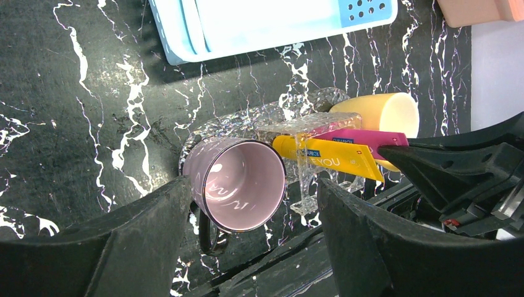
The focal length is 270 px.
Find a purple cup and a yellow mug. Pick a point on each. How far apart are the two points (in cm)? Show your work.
Purple cup: at (233, 166), depth ≈ 32.2 cm
Yellow mug: at (388, 111), depth ≈ 32.2 cm
Offset in the image plane ≈ 19.9 cm
Depth offset = 32.2 - 32.2 = 0.0 cm
Total distance = √(offset in the image plane² + depth offset²) = √(19.9² + 0.0²) = 19.9 cm
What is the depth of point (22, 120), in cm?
23.5
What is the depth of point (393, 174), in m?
0.51
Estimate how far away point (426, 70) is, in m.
0.53
